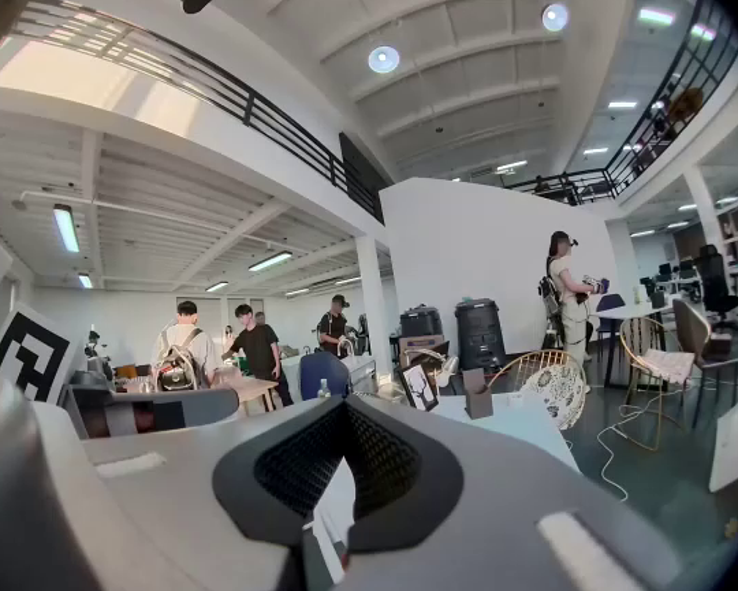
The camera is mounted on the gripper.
**What's the distance from my viewpoint to the spot at pixel 443,166? Round it.**
5.5 m

**What's the distance from my viewpoint to the spot at pixel 231,242? Round it.**
2.6 m

**What's the distance from my viewpoint to the spot at pixel 500,409? Round it.**
0.6 m

**What's the distance from my viewpoint to the spot at pixel 540,263? Round it.**
2.7 m

**What's the distance from my viewpoint to the spot at pixel 305,397? Round it.**
1.2 m

**What's the distance from my viewpoint to the spot at pixel 234,263? Round it.**
3.9 m

**For this image, determine the depth of the spot at pixel 481,242. Round it.**
3.1 m

